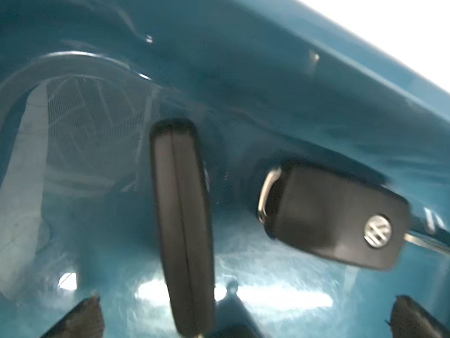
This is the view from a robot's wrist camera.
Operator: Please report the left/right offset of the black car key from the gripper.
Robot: Left: 1.7 cm.
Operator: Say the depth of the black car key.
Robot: About 8.5 cm.
